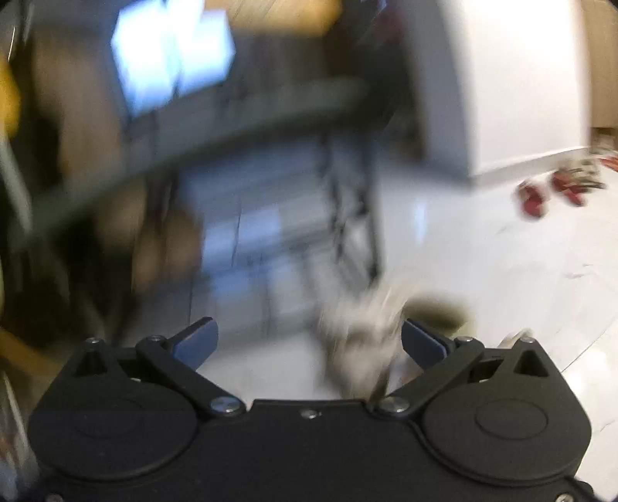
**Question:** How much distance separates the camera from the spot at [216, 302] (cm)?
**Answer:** That's 87.0 centimeters.

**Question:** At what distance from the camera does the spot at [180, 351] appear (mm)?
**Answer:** Roughly 90 millimeters from the viewpoint.

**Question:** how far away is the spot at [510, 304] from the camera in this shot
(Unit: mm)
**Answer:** About 570 millimeters.

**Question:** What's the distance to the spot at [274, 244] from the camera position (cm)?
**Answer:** Looks like 109.3 centimeters.

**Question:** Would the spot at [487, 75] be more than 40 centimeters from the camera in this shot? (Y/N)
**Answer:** Y

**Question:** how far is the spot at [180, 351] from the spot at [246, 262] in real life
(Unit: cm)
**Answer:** The distance is about 95.5 centimeters.

